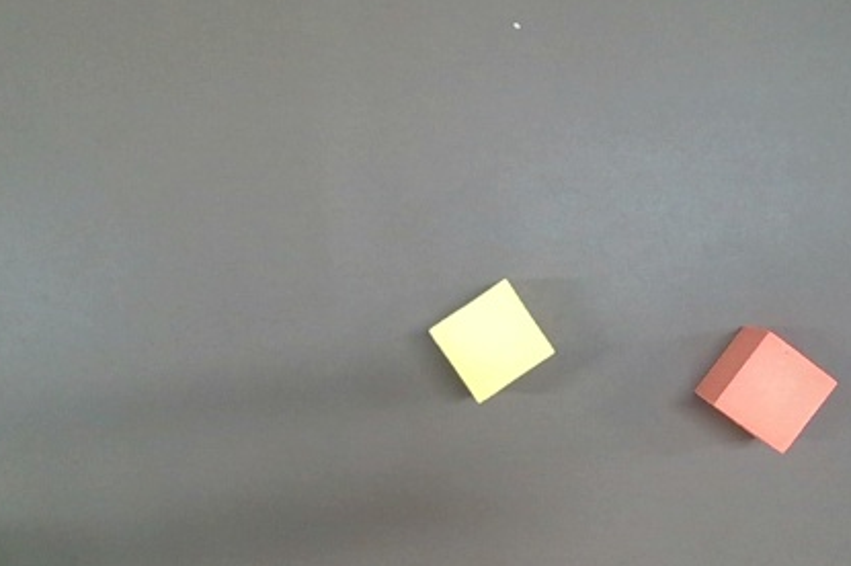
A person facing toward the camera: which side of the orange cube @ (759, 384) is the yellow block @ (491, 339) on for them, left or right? Right.
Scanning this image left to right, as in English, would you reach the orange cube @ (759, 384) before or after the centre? After.
